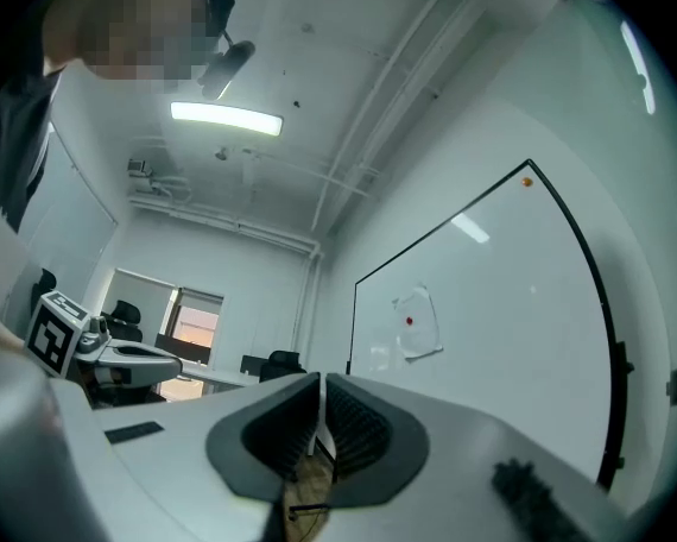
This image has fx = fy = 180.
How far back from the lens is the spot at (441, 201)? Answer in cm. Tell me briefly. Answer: In this image, the depth of the spot at (441, 201) is roughly 118.2 cm.
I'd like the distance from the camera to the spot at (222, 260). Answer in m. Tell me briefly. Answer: From the viewpoint of this photo, the spot at (222, 260) is 2.516 m away.
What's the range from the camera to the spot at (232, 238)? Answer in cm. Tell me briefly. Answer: From the lens, the spot at (232, 238) is about 271.6 cm away.
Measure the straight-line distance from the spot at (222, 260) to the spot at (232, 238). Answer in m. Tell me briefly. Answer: A string stretched from the spot at (222, 260) to the spot at (232, 238) would measure 0.443 m.
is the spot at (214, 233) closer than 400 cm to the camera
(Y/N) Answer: Y
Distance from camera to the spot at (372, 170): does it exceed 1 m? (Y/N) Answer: Y
